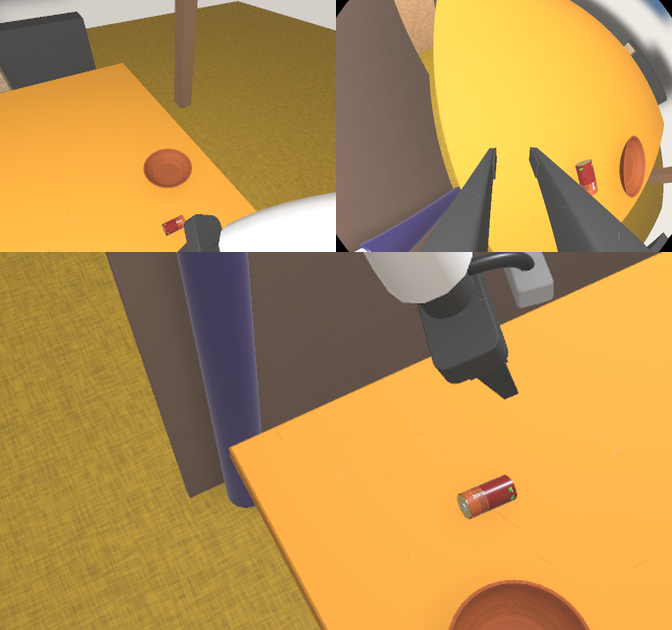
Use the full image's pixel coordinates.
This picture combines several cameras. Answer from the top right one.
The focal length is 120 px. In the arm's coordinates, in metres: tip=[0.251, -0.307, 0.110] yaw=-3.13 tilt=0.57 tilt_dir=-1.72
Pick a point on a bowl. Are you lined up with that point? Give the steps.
Bowl: at (632, 166)
Where the gripper would land: (508, 155)
Offset right in the picture ≈ 0.292 m
Offset up in the picture ≈ -0.053 m
Picture right, in the arm's axes = (cos(yaw), sin(yaw)) = (cos(-3.13), sin(-3.13)) = (-1.000, -0.012)
Picture up, in the arm's axes = (-sin(yaw), cos(yaw)) = (0.012, -1.000)
Move = offset right × picture right + offset up × picture up = 0.292 × (-1.000, -0.012) + (-0.053) × (0.012, -1.000) = (-0.293, 0.049) m
Target = tip + move = (0.251, -0.307) + (-0.293, 0.049) = (-0.042, -0.258) m
Distance to move = √((-0.293)² + 0.049²) = 0.297 m
Lined up (within 0.02 m)? 0.297 ≥ 0.02, so no
